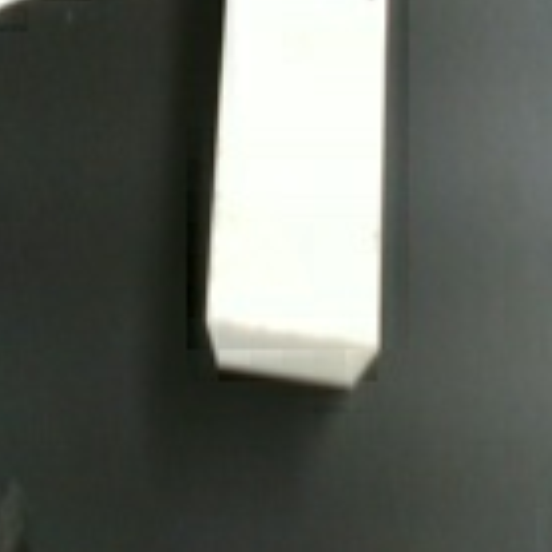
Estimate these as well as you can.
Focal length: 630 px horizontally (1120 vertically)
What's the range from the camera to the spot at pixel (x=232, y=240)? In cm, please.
11.3

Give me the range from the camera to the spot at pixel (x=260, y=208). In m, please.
0.113

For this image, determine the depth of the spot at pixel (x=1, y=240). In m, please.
0.141

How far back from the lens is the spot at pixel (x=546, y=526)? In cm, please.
13.6

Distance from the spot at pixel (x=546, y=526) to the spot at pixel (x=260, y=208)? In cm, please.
7.4

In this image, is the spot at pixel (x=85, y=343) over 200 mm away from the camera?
No.

